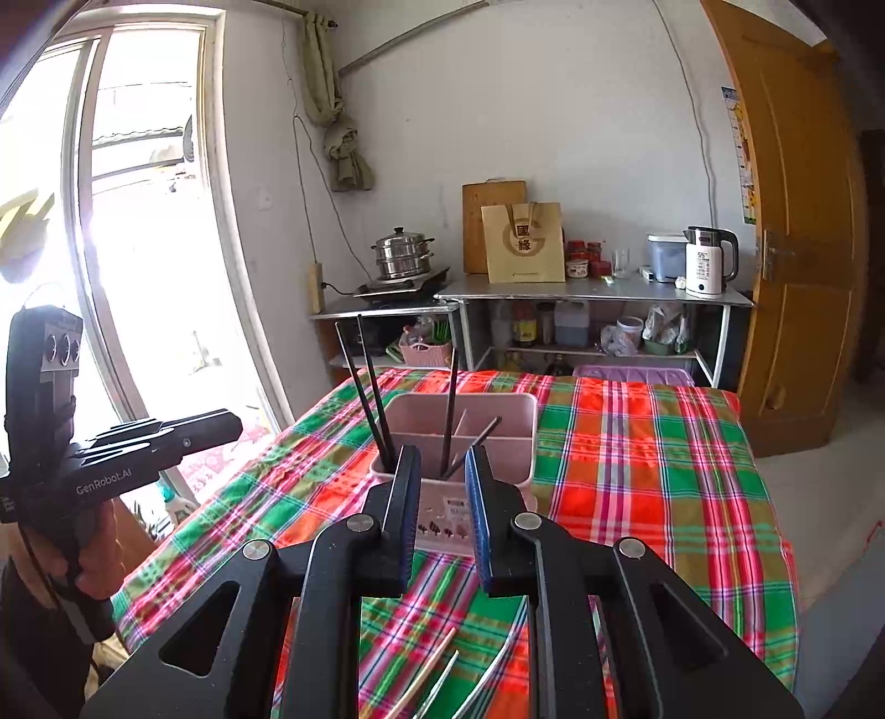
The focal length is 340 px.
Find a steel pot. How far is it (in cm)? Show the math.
Position in the image: (404, 255)
Edges: (375, 253), (432, 253)
Span in the image = 432 - 375 = 57 px
Actual span ≈ 25.2 cm
Distance = focal length · actual span / span in the image = 340 · 25.2 / 57 = 150.3 cm
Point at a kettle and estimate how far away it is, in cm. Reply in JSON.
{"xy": [705, 268], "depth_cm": 83.0}
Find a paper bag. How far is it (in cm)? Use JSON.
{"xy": [524, 235], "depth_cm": 122.0}
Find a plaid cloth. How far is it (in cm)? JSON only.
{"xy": [656, 465], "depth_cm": 36.4}
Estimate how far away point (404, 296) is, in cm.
134.7
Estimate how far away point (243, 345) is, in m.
1.33
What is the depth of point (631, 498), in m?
0.33
